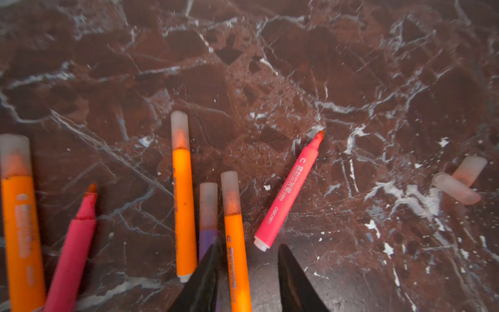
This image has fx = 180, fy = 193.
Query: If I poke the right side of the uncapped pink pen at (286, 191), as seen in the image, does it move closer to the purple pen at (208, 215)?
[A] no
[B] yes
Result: B
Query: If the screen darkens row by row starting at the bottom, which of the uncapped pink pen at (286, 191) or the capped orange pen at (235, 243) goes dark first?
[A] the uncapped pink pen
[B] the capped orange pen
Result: B
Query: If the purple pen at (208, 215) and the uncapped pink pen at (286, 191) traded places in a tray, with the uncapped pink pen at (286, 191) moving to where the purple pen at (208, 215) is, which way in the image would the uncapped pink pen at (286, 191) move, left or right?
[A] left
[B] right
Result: A
